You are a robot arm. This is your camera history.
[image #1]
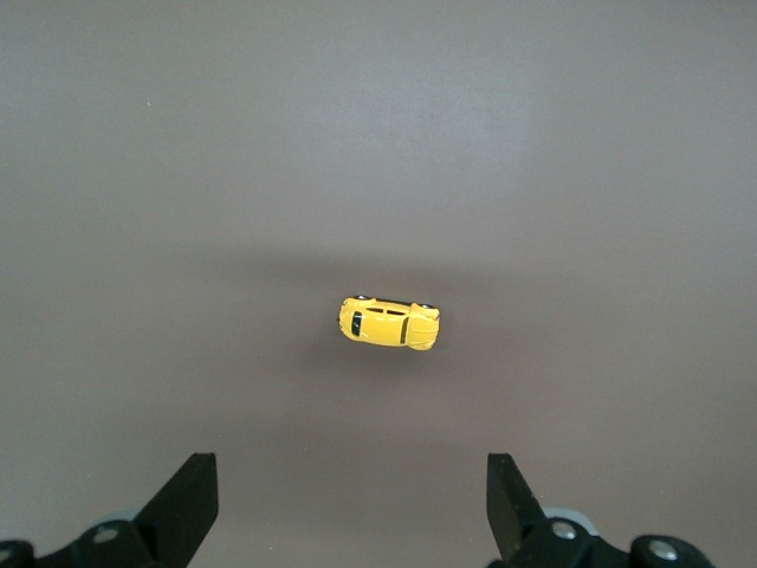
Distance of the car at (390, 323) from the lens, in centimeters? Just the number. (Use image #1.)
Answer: 46.5
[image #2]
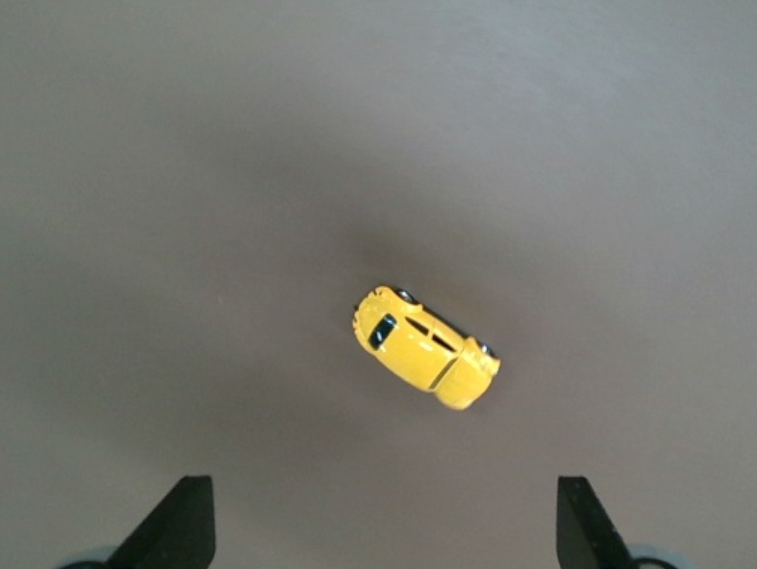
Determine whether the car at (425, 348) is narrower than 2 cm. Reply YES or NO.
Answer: NO.
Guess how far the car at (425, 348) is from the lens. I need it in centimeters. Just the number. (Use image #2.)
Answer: 38.0
